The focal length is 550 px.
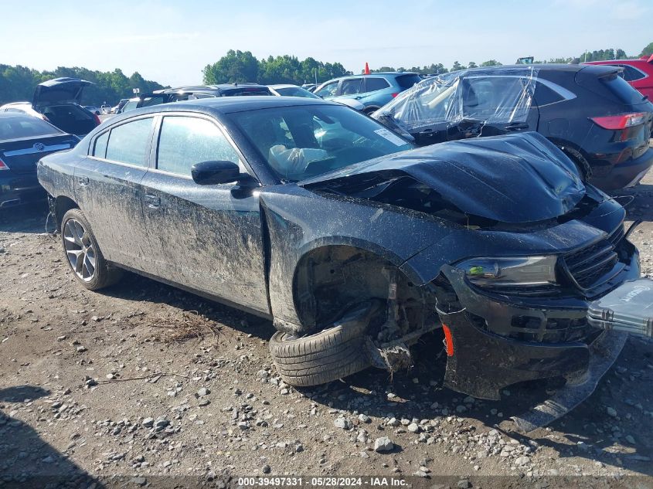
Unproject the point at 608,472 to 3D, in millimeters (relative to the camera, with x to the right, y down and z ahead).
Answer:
(1269, 1025, 2482)

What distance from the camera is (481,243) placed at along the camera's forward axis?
2.65 metres

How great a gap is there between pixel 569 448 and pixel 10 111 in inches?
412

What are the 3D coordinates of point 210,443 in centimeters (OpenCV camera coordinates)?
(-62, 107, 297)

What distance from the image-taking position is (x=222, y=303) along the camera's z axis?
4277mm

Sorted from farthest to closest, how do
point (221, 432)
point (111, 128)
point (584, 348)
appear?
point (111, 128)
point (221, 432)
point (584, 348)

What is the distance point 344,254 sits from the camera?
3.15m

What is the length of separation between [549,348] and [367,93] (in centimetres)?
1303

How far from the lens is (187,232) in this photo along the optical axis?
390 centimetres

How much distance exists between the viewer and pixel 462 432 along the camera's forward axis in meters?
2.86

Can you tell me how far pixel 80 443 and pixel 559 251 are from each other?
273 cm

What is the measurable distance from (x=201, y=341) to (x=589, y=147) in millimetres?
4610

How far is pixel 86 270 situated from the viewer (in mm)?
5355

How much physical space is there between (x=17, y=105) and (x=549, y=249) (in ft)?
40.2

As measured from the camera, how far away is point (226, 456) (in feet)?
9.33

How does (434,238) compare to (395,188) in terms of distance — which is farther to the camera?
(395,188)

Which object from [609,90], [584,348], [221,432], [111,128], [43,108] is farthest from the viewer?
[43,108]

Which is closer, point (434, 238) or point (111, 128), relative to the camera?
point (434, 238)

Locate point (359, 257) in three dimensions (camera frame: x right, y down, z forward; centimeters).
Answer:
(19, 8, 318)

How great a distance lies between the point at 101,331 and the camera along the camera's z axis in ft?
14.8

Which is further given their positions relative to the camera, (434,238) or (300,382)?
(300,382)

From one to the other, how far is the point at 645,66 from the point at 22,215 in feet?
43.4

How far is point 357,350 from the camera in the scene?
3127 mm
